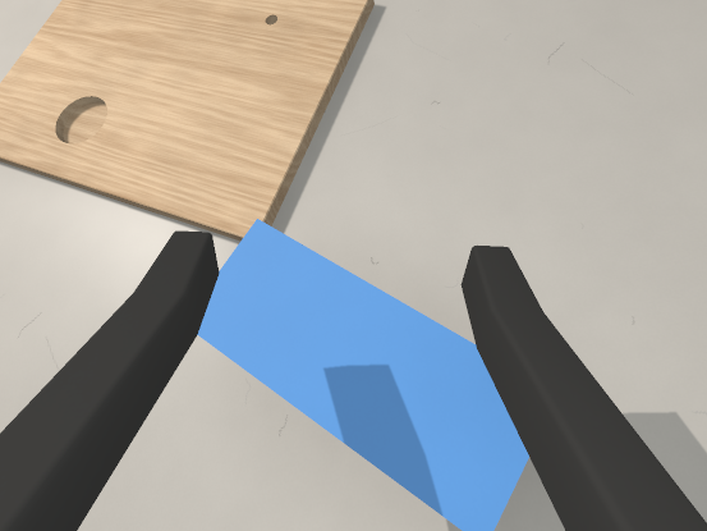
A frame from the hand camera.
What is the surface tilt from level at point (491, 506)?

0 degrees.

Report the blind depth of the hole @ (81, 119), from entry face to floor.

0.6 centimetres.

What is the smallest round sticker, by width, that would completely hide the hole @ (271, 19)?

0.7 centimetres.

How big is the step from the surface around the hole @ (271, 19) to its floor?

0.4 centimetres.

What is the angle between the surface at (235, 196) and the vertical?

90 degrees.

